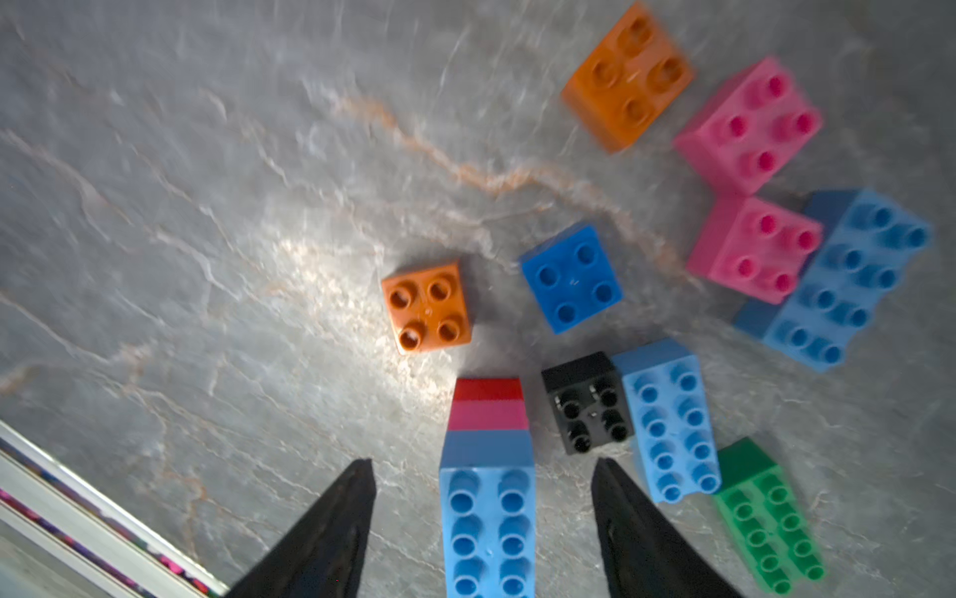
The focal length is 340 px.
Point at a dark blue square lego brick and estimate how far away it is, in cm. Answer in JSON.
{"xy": [565, 266], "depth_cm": 13.2}
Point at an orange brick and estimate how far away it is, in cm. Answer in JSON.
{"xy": [635, 71], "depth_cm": 11.7}
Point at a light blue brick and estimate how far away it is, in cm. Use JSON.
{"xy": [675, 451], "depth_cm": 14.9}
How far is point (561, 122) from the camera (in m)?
0.139
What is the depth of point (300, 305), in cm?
15.8
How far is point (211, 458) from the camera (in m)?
0.178
